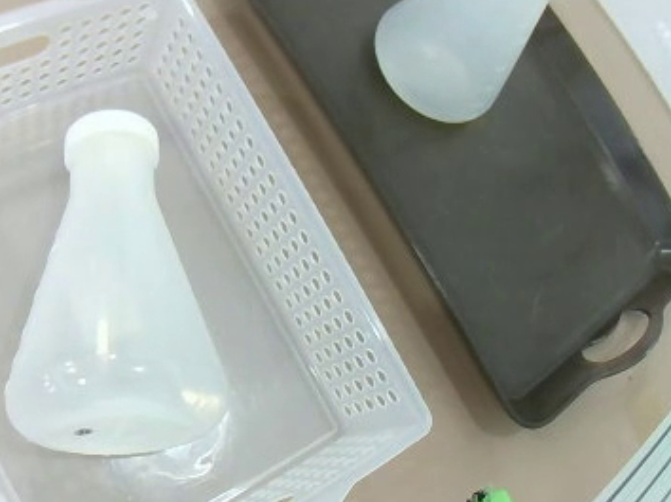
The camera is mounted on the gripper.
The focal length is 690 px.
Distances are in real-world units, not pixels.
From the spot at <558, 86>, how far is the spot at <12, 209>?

approx. 18.2 inches

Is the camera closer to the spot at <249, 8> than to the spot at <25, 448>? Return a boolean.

false

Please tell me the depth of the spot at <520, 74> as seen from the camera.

approx. 22.4 inches

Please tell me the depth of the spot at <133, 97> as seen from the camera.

approx. 16.3 inches

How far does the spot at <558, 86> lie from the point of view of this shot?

approx. 23.1 inches

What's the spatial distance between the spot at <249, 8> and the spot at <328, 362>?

approx. 10.3 inches

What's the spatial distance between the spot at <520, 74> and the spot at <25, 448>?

approx. 18.8 inches

